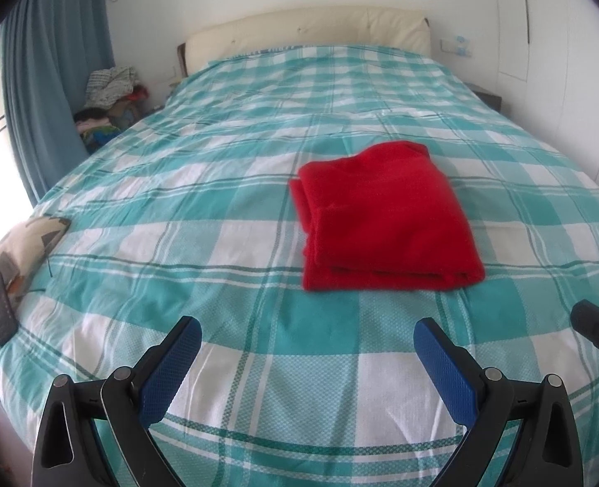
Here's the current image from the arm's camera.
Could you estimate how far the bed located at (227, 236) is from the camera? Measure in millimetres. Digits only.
313
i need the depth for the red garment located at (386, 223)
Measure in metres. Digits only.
0.241
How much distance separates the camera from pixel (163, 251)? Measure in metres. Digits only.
0.308
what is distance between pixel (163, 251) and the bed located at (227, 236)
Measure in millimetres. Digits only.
94
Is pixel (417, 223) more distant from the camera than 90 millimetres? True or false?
true
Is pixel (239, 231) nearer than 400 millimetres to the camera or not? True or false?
true
